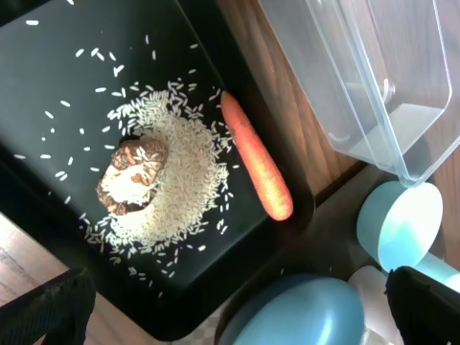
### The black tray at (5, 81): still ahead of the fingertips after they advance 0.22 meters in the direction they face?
no

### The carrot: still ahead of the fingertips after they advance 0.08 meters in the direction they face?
yes

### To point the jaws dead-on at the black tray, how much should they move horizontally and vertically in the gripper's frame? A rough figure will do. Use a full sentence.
Pointing the fingers straight at the black tray calls for a shift of 0.15 meters left and 0.04 meters up.

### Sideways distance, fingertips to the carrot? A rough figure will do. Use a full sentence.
Measured left/right from the fingertips, the carrot sits 0.02 meters right.

